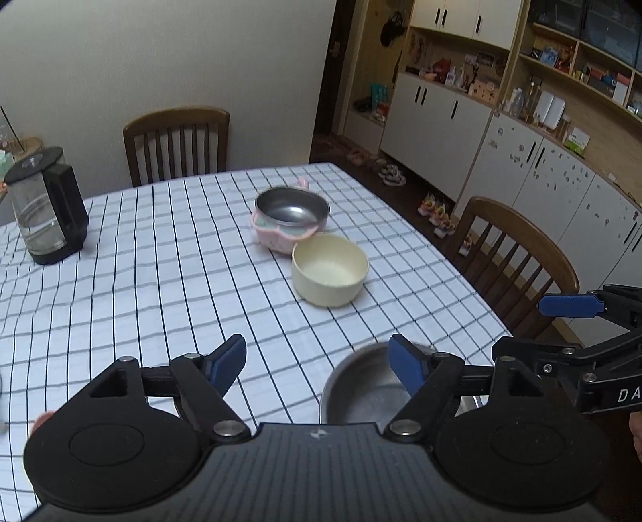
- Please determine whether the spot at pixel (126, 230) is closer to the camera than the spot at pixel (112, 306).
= Nope.
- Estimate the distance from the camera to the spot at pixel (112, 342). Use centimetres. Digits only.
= 32.3
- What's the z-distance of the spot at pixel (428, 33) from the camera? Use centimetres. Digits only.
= 183.9
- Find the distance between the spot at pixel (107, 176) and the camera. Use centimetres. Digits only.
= 102.9
